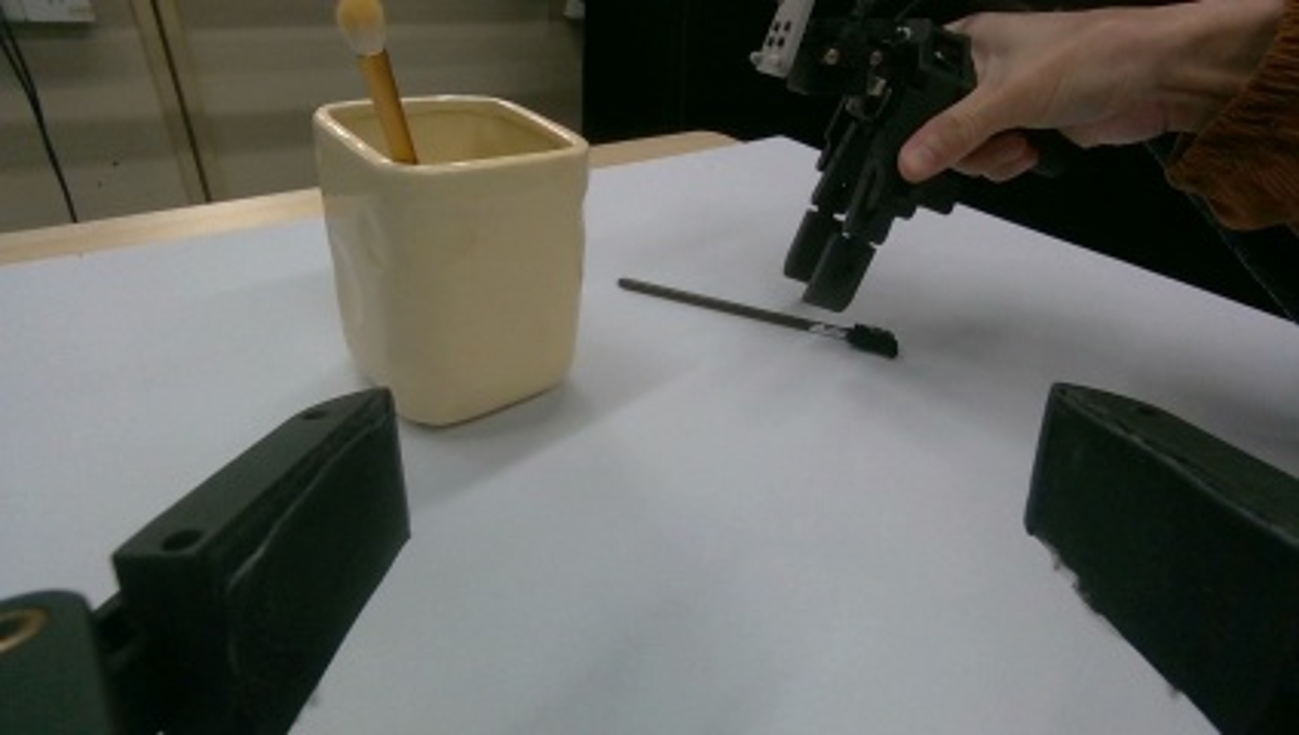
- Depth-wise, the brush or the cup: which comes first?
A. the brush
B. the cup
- B. the cup
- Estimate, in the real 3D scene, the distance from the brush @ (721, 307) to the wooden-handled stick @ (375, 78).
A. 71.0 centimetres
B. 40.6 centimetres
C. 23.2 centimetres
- C. 23.2 centimetres
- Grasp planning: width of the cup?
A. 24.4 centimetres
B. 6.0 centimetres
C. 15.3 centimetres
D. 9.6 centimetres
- D. 9.6 centimetres
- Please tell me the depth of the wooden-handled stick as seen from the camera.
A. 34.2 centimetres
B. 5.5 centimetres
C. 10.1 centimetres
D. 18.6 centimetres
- D. 18.6 centimetres
